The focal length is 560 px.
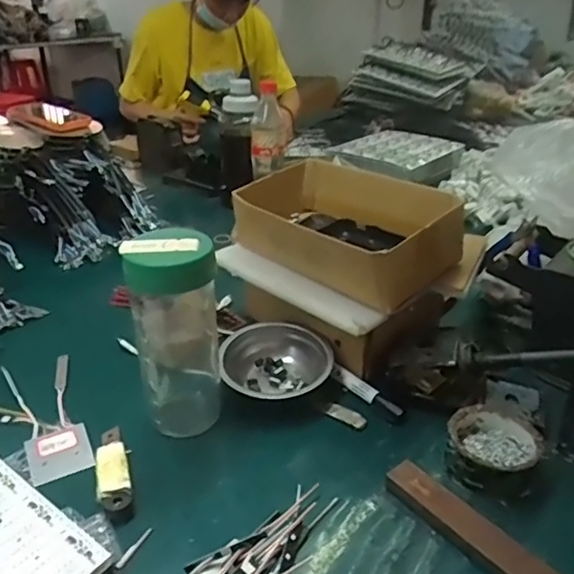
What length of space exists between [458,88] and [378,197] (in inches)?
53.75

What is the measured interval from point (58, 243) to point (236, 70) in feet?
3.058

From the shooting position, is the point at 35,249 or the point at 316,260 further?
the point at 35,249

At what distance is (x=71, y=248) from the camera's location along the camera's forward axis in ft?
3.082

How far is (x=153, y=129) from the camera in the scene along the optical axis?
4.111 feet

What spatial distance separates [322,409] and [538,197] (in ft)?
1.196

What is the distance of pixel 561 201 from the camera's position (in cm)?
67.3

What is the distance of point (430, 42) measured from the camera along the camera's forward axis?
8.024ft

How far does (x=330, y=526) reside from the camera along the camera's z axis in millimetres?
485

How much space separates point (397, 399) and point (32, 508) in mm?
371

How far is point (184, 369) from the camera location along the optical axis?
63.4cm

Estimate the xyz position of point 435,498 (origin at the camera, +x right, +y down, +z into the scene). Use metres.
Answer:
(0.128, 0.183, 0.488)

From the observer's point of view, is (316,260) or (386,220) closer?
(316,260)

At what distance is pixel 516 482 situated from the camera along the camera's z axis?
20.30 inches

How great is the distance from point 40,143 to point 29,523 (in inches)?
30.68

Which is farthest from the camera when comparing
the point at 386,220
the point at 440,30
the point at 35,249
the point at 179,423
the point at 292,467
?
the point at 440,30

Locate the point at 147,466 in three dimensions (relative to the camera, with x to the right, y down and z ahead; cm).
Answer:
(-15.4, 19.8, 62.4)

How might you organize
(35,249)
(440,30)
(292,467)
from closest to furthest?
(292,467) < (35,249) < (440,30)

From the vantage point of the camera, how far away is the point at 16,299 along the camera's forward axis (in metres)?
0.824

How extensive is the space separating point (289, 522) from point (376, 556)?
0.249ft

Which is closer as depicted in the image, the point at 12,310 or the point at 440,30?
the point at 12,310

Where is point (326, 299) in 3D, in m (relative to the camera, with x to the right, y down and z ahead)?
(0.044, 0.013, 0.630)

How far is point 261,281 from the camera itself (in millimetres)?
670
